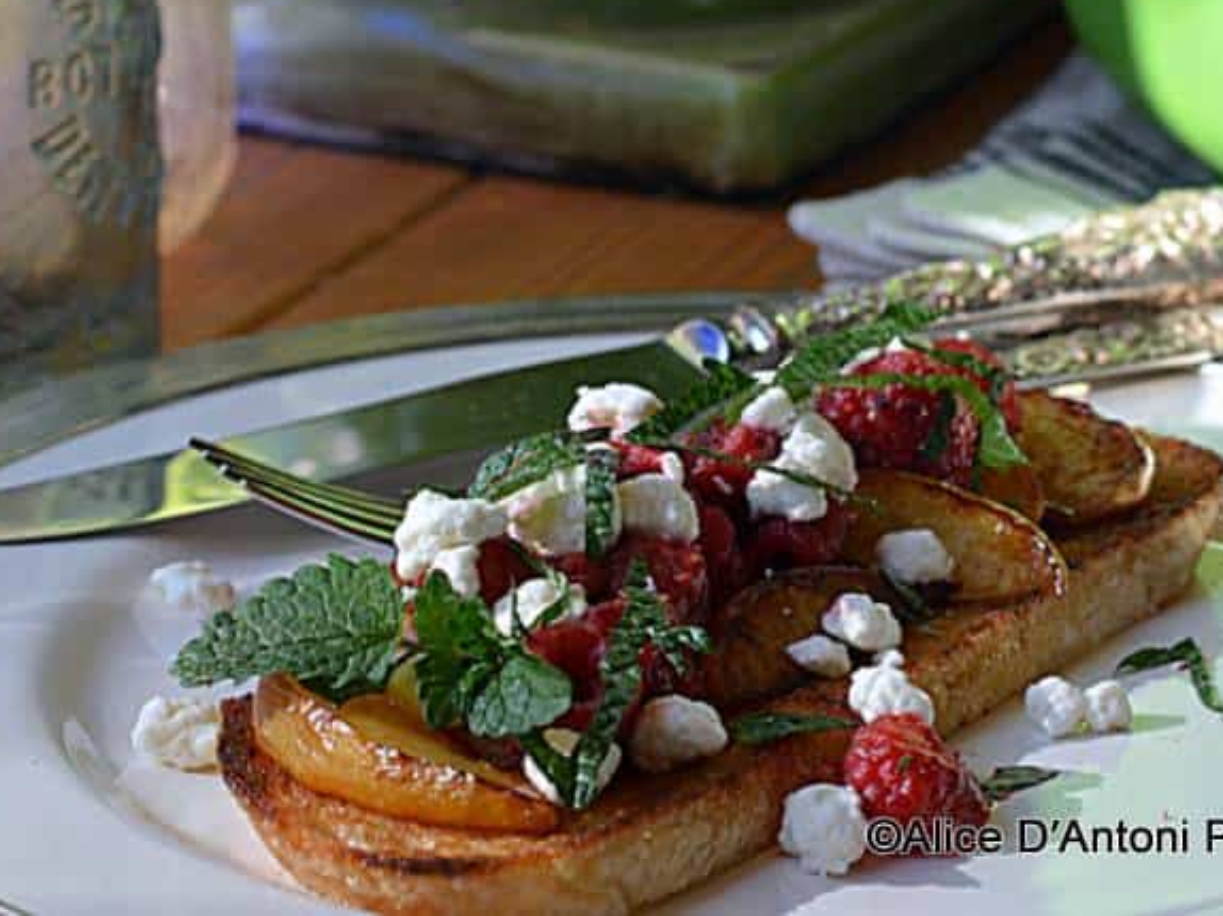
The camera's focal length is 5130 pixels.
Which is the more distant of the grilled peach slice at (390,761) and the metal utensil at (755,333)? Answer in JSON. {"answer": "metal utensil"}
Tell me how far it is between the grilled peach slice at (390,761) and the silver fork at (1019,358). (Unit: inches) Answer in JSON. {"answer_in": 6.4}
does the camera sit more than 60 inches from the point at (73,271)
Answer in JSON. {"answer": false}
How far off is the raspberry at (904,418) from whoever took this picture, in inches? Answer in JSON. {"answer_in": 25.4}
Estimate the distance from the camera to the silver fork at (1019,358). (Unit: inches) Answer in JSON. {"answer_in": 28.1}
is the point at (384,350) further away than 57 inches from cam
Answer in JSON. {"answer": false}
Please tell me the depth of the point at (944,69) as seen from the camera. (Unit: inches) Answer in JSON. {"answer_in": 34.1}
